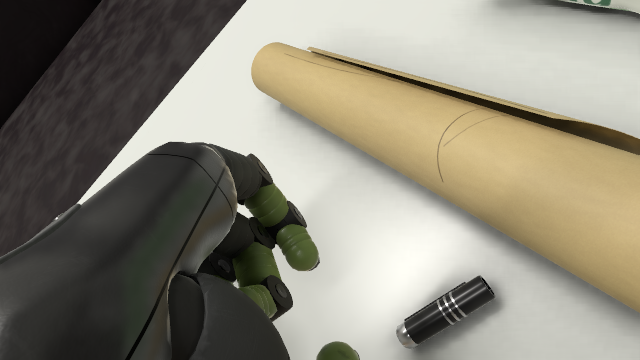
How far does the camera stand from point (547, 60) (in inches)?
9.71

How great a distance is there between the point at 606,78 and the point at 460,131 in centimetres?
8.5

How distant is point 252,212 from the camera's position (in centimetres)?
18.9

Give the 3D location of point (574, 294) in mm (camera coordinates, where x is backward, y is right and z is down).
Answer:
(-194, 109, 49)

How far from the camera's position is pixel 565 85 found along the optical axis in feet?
0.77

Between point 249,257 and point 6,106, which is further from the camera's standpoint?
point 6,106

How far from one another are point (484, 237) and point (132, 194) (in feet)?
0.58

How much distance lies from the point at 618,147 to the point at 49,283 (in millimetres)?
204

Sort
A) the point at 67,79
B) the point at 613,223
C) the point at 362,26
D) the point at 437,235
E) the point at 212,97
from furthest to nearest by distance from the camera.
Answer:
1. the point at 67,79
2. the point at 212,97
3. the point at 362,26
4. the point at 437,235
5. the point at 613,223

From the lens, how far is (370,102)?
0.811ft

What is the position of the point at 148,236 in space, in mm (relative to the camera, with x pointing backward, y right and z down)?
(-95, -36, 12)

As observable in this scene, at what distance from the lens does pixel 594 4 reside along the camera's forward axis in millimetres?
236

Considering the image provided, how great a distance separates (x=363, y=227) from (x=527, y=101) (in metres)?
0.11

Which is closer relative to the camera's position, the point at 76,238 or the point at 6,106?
the point at 76,238

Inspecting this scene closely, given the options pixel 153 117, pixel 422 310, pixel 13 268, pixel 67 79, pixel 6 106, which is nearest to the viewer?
pixel 13 268

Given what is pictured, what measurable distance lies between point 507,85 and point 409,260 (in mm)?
112

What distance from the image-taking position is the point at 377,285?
9.83 inches

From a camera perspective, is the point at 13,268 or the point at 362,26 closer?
the point at 13,268

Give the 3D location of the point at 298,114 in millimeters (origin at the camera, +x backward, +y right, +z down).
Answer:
(-348, -16, -50)

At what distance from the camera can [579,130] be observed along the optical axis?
196 mm

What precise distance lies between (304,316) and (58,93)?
0.88 m

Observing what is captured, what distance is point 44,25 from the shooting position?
103.2cm

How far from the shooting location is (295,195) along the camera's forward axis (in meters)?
0.31
